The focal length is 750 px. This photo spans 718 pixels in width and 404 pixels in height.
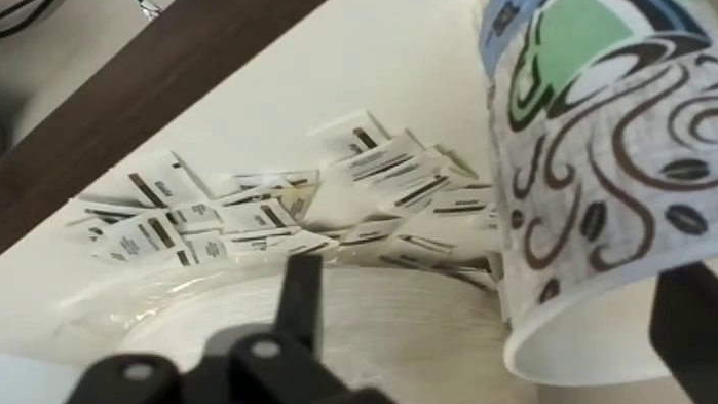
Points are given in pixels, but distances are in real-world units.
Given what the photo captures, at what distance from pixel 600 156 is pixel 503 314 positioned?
231 millimetres

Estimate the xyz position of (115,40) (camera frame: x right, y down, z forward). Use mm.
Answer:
(-350, -232, 1083)

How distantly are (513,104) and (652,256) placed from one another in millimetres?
61

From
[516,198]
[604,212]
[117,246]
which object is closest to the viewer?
[604,212]

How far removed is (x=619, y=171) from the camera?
0.16 m

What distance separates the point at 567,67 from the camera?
0.604ft

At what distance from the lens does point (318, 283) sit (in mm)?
144

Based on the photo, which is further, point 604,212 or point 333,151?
point 333,151

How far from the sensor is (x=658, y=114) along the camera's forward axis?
0.542 feet

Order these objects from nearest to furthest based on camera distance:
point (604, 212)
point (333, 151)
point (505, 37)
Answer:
point (604, 212) → point (505, 37) → point (333, 151)

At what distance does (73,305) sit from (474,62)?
0.783 ft

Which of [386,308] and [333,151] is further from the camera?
[386,308]

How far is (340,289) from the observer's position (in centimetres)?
35.1

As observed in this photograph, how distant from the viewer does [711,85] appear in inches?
6.66

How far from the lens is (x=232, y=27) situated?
259 millimetres

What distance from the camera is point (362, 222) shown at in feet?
1.13

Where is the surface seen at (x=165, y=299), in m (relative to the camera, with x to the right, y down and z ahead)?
(-0.095, 0.048, 0.368)

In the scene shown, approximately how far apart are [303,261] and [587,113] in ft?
0.24

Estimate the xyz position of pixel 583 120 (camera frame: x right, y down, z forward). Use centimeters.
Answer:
(5.1, -1.9, 17.4)

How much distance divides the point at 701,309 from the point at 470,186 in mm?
190

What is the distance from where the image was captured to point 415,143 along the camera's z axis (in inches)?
11.69

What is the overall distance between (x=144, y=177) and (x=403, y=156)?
0.336 feet

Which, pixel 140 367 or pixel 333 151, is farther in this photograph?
pixel 333 151
